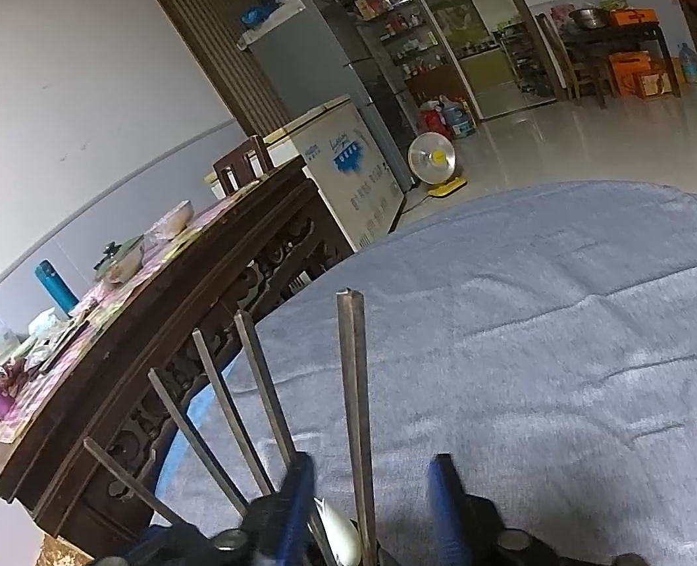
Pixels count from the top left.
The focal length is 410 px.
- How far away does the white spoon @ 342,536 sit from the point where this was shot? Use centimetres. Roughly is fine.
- around 18 centimetres
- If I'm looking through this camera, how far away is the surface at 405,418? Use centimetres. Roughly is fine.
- around 37 centimetres
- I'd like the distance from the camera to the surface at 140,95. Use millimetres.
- around 1775 millimetres
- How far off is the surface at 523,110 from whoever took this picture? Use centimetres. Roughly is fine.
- around 383 centimetres
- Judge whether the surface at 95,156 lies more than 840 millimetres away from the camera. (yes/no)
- yes
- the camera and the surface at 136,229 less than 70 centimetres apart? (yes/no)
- no
